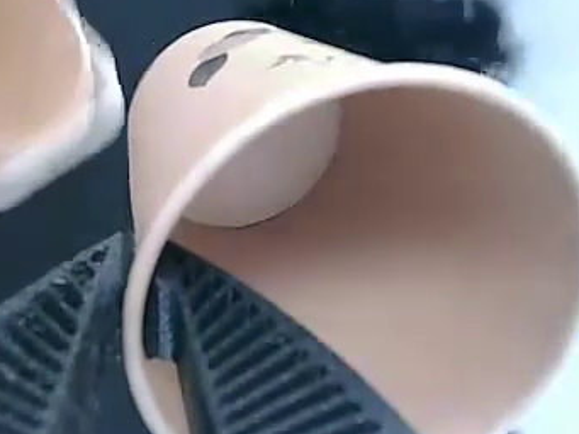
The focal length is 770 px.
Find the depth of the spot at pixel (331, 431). Around 9.5 cm.
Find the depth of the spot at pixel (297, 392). Around 10.1 cm.
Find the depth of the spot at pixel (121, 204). Around 41.0 cm.
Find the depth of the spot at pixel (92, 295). Around 11.5 cm.
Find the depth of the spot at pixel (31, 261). Around 36.8 cm.
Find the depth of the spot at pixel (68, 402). Around 9.6 cm.
